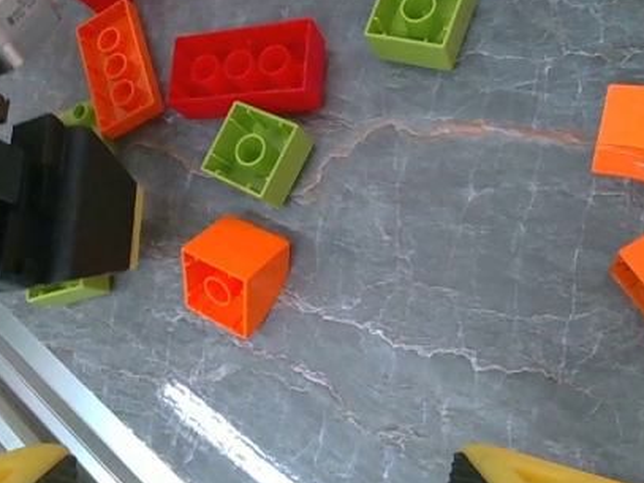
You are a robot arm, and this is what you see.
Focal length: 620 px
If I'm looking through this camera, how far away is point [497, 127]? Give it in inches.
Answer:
Maybe 9.3 inches.
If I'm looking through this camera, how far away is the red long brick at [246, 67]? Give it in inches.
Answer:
Maybe 10.2 inches.
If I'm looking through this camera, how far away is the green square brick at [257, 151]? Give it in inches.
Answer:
Maybe 9.9 inches.
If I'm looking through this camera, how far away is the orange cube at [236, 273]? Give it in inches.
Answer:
Maybe 8.8 inches.
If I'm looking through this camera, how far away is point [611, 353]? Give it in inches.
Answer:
Maybe 8.2 inches.
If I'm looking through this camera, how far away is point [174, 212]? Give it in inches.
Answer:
Maybe 10.8 inches.
